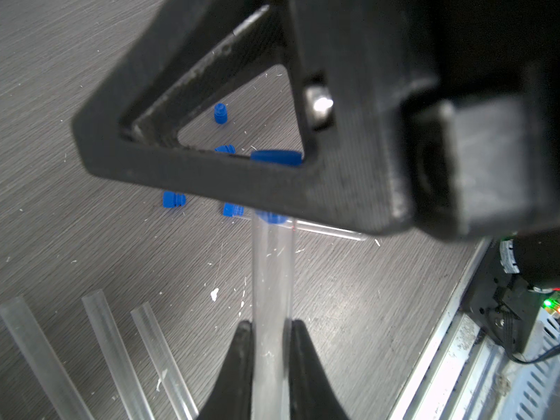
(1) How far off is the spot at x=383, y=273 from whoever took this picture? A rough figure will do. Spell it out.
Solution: twenty-seven centimetres
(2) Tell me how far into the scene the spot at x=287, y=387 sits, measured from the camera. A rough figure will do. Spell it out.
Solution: nine centimetres
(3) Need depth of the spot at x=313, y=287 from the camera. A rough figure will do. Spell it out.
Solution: twenty-five centimetres
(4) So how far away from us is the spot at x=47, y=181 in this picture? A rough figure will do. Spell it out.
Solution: twenty-two centimetres
